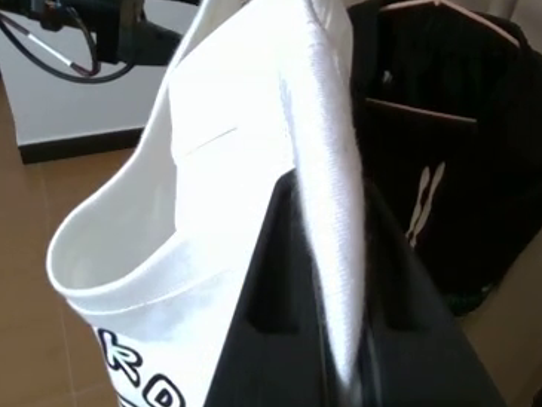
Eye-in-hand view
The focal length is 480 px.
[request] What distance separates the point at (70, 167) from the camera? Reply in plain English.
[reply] The distance between the lens and the point at (70, 167) is 185.0 centimeters.
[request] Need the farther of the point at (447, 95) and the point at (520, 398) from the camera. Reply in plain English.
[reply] Looking at the point at (447, 95) and the point at (520, 398), the one further back is the point at (520, 398).
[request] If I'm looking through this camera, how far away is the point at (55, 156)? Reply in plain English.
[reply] The camera sees the point at (55, 156) at a depth of 185.4 centimeters.
